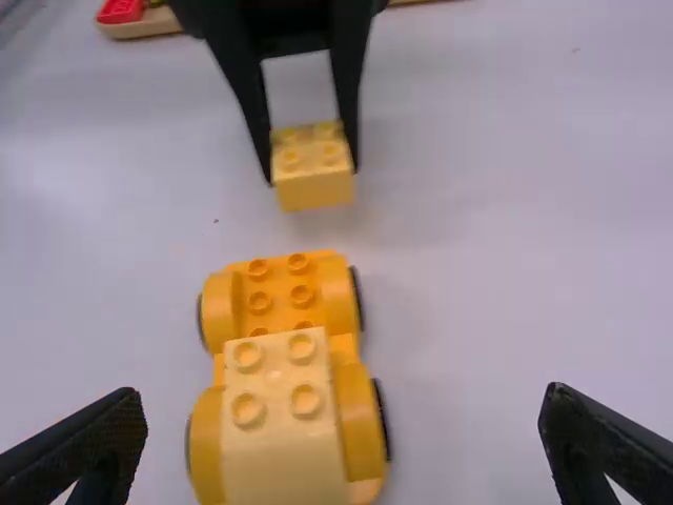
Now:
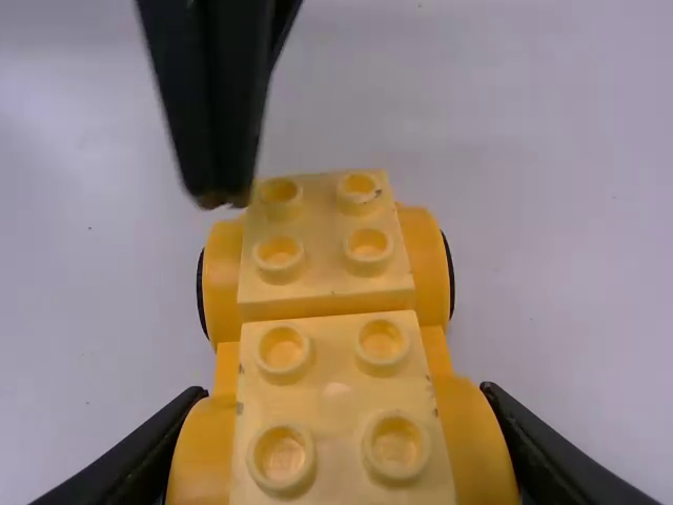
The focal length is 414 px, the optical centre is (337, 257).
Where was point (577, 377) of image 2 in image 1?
[455, 345]
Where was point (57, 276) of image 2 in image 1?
[102, 310]
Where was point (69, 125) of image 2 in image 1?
[91, 195]
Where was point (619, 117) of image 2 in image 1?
[500, 158]
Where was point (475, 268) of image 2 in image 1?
[392, 280]
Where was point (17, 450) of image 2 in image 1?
hidden
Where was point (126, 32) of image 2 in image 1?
[123, 110]
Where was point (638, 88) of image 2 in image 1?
[516, 134]
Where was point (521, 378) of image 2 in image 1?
[419, 349]
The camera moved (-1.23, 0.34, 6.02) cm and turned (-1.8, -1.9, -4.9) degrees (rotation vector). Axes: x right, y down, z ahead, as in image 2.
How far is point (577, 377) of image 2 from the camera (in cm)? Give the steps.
In image 1: (455, 345)
Lens distortion: small
Without the rotation = (455, 345) rotated by (1.8, 1.9, 4.9) degrees = (462, 343)
Parallax in x = 462 − 577 = -115 px
Pixels from centre = 462 − 337 = 125 px
Depth = (focal length × move right − pixels from centre × move ahead) ÷ parallax = (414 × (-1.23) − 125 × 6.02) ÷ (-115) = (-509.22 − 752.5) ÷ (-115) = -1261.72 ÷ (-115) = 11.0 cm
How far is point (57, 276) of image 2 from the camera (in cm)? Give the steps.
In image 1: (102, 310)
Lens distortion: small
Without the rotation = (102, 310) rotated by (1.8, 1.9, 4.9) degrees = (117, 277)
Parallax in x = 117 − 57 = 60 px
Pixels from centre = 117 − 337 = -220 px
Depth = (focal length × move right − pixels from centre × move ahead) ÷ parallax = (414 × (-1.23) − (-220) × 6.02) ÷ 60 = (-509.22 − (-1324.4)) ÷ 60 = 815.18 ÷ 60 = 13.6 cm
